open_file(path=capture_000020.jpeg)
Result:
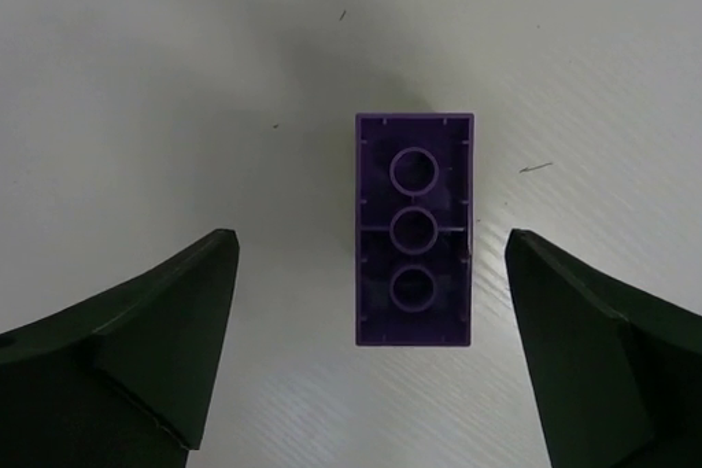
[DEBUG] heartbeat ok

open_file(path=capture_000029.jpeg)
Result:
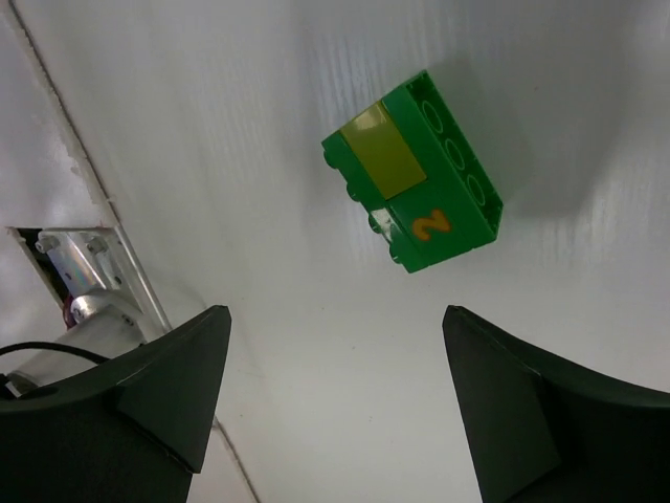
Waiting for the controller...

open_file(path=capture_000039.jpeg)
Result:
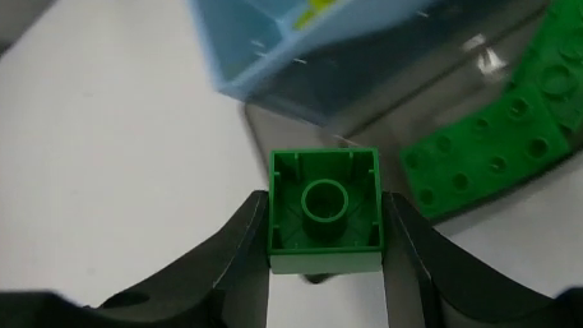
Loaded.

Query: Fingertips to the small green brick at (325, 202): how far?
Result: 3 millimeters.
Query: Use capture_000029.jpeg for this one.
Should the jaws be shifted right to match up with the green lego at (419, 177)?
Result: Yes.
